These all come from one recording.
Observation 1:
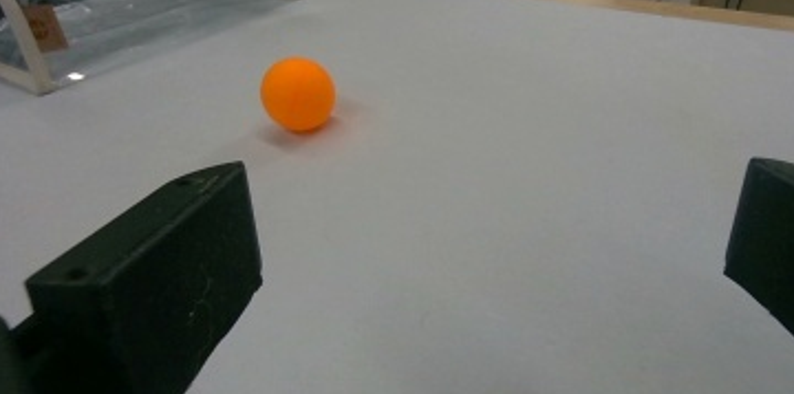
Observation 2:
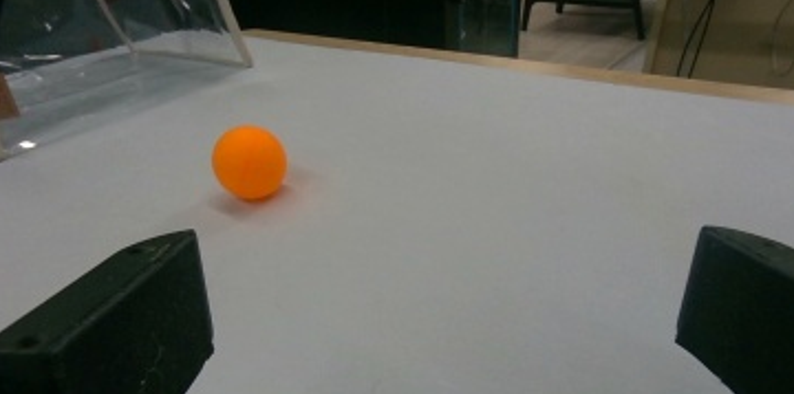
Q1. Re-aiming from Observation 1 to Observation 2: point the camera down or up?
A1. Up.

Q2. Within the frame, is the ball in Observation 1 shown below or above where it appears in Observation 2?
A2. Above.

